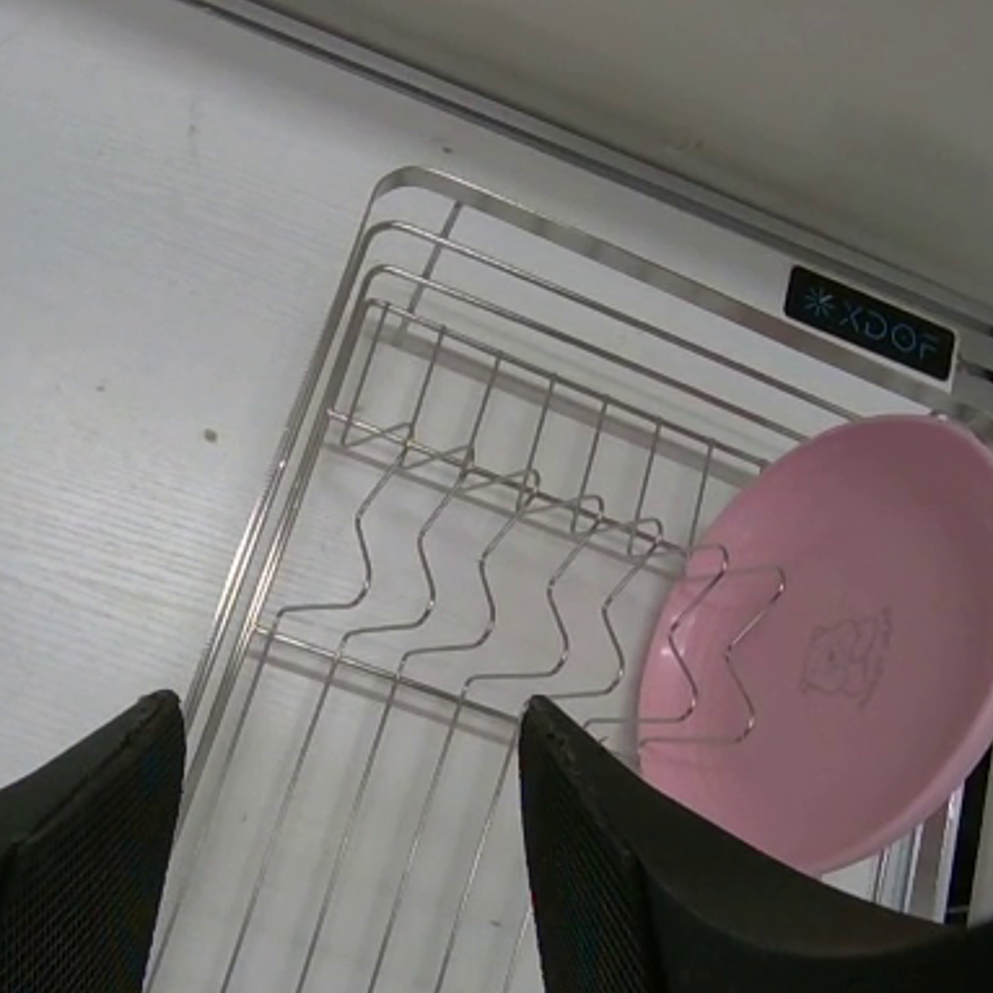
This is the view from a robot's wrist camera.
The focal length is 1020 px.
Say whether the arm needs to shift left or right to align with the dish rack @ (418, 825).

Right.

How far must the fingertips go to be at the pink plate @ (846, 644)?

32.4 cm.

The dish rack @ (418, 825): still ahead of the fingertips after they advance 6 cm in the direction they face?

Yes.

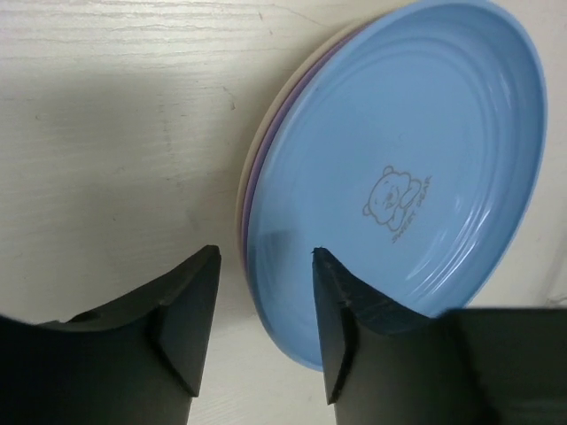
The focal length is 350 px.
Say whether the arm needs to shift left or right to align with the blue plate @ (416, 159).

Right.

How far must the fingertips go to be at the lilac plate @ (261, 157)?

4.2 cm.

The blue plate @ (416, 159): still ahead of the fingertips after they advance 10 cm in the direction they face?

No.

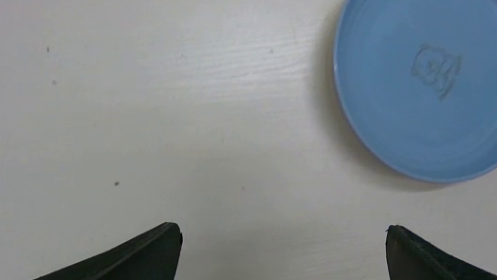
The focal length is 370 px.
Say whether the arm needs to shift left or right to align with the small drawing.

Right.

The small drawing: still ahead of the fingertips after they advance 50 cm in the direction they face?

No.

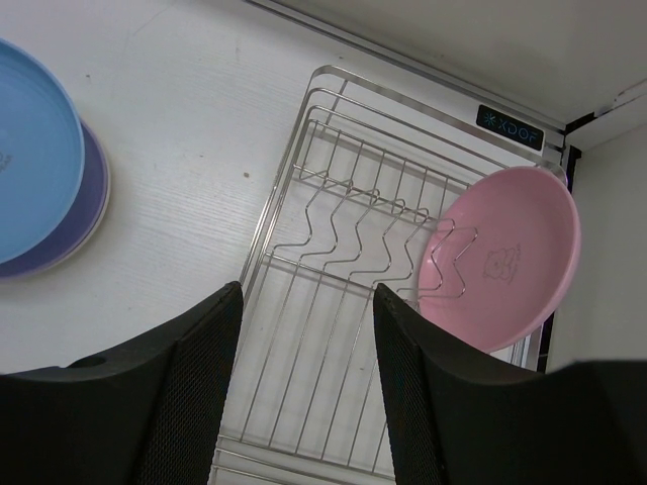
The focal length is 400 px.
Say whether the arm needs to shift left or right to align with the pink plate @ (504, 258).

Right.

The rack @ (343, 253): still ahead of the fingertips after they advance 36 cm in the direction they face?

No.

